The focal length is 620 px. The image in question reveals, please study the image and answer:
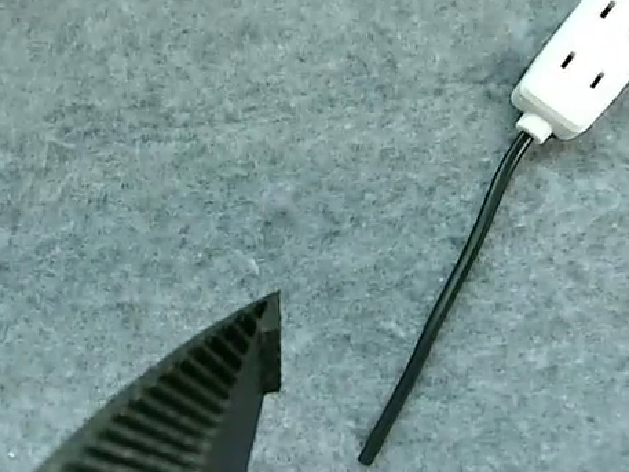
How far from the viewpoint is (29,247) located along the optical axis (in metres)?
0.234

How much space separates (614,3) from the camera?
0.215 metres

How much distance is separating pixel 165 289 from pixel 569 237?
14.7 centimetres

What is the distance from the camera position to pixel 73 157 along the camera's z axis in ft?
0.776

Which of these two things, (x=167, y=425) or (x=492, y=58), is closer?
(x=167, y=425)

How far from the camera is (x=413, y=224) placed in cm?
22.7

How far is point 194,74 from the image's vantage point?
23.7cm

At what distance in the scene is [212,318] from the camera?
22.8 cm

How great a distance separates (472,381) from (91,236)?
149mm

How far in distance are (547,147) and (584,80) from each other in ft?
0.088

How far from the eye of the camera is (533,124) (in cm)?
21.9

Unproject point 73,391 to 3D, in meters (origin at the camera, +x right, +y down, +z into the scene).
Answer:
(-0.087, 0.056, 0.227)

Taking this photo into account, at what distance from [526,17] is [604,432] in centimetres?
15.2

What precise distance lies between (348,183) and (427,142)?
3.3 centimetres

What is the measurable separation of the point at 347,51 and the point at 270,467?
6.09 inches

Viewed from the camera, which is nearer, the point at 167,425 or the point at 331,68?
the point at 167,425

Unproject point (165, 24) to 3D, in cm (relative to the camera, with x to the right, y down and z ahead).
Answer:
(-5.8, -8.2, 24.0)

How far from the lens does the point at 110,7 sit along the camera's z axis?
24.2cm

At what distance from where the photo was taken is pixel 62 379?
0.228 metres

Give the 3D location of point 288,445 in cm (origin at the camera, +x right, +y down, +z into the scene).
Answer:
(-0.9, 7.4, 22.2)

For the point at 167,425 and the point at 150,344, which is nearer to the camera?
the point at 167,425
